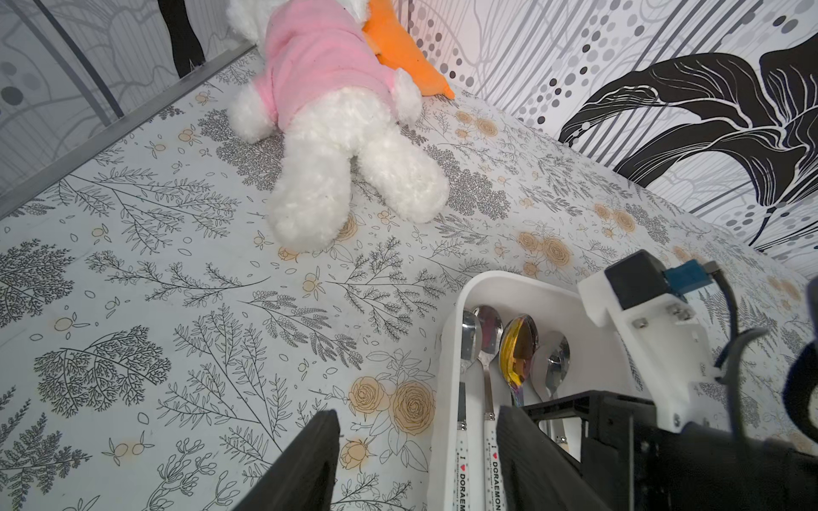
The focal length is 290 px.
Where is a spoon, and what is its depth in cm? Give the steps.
Location: (521, 339)
Endpoints: (499, 354), (531, 363)
Size in pixels = sqrt((531 - 499)^2 + (363 - 354)^2) = 33 px
Real size ≈ 3.1 cm
Depth = focal length * real size / size in pixels = 290 * 3.1 / 33 = 27.2 cm
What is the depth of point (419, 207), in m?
0.304
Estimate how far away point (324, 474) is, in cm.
8.2
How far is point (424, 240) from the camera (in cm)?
32.5
